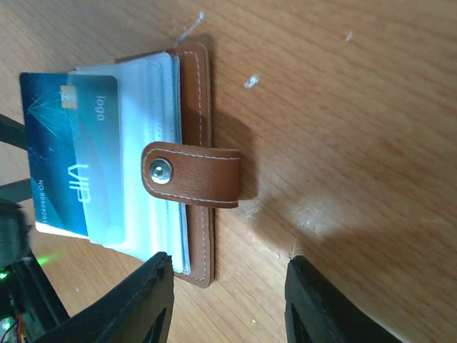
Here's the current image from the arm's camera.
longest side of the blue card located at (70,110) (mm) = 82
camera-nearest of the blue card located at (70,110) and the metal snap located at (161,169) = metal snap
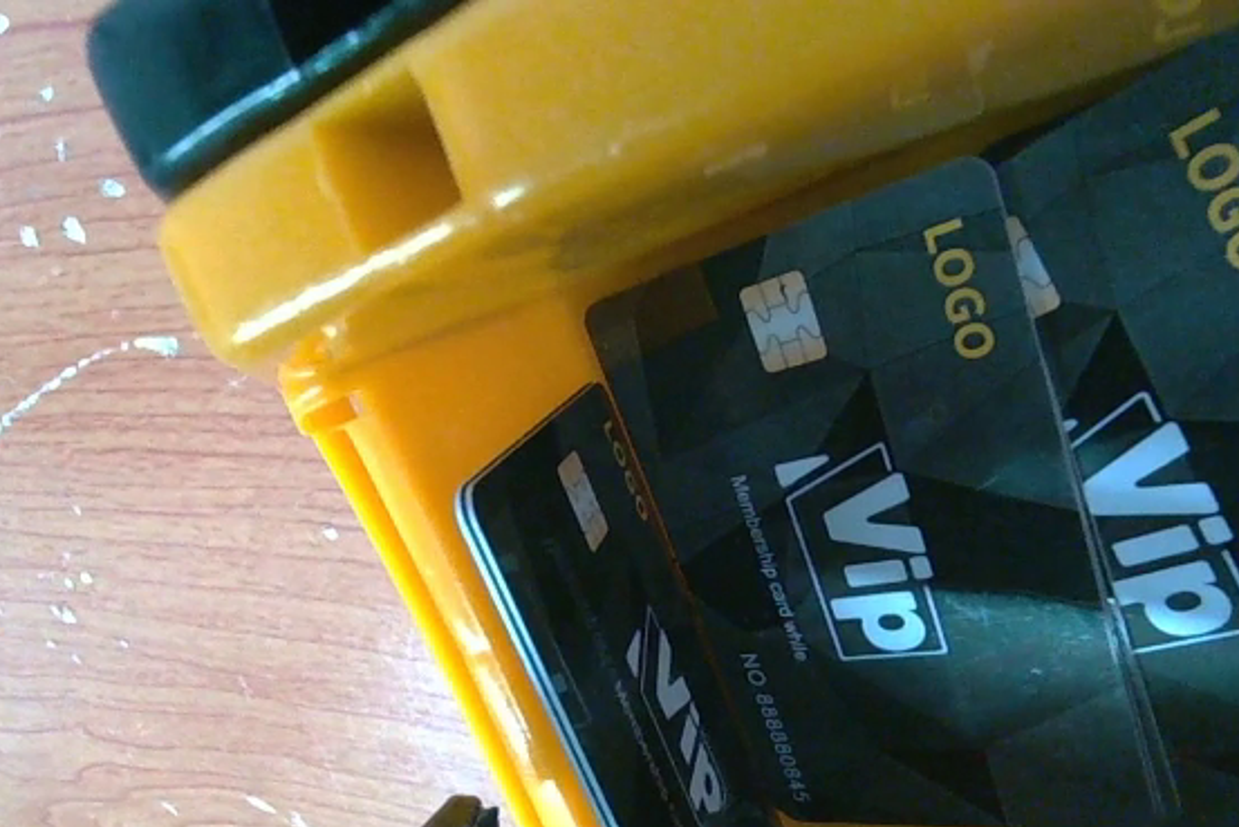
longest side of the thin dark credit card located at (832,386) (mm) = 79
